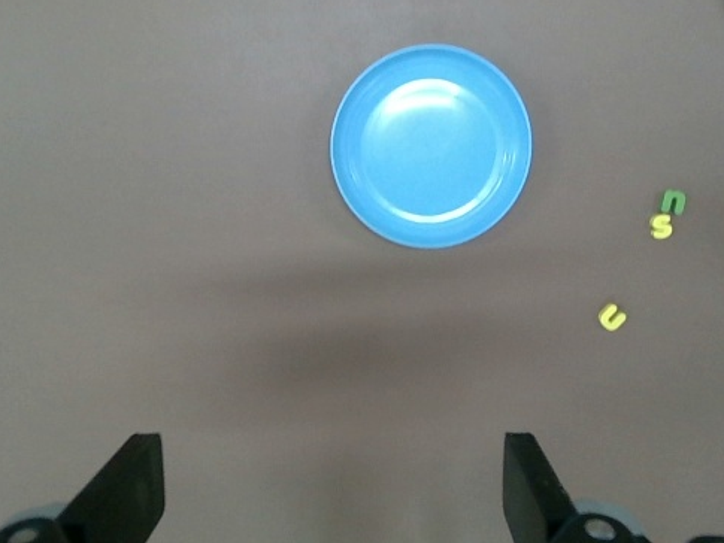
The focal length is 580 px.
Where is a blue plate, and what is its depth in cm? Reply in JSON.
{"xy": [432, 137], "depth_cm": 58.3}
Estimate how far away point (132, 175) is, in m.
0.593
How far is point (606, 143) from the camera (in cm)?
59.2
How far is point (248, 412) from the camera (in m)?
0.639
